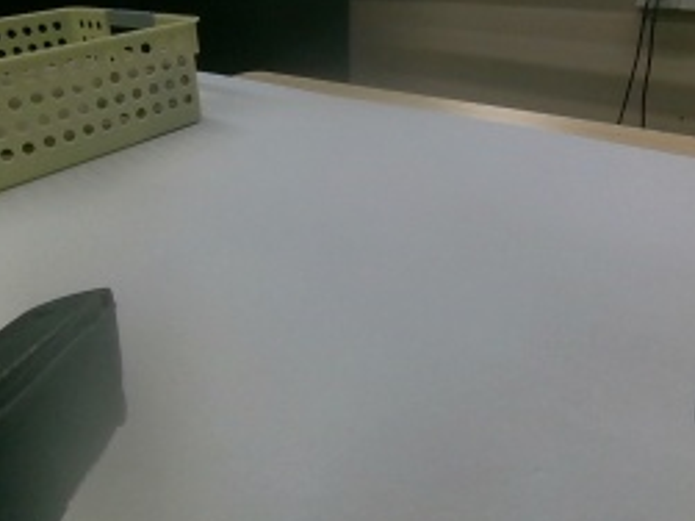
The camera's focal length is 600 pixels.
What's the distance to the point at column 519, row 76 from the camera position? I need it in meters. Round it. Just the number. 1.55
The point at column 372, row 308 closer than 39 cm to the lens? Yes.
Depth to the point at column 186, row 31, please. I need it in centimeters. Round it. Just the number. 48
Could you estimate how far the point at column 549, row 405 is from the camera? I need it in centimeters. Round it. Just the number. 21
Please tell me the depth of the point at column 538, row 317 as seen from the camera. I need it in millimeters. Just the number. 255
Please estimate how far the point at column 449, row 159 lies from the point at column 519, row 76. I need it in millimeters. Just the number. 1266
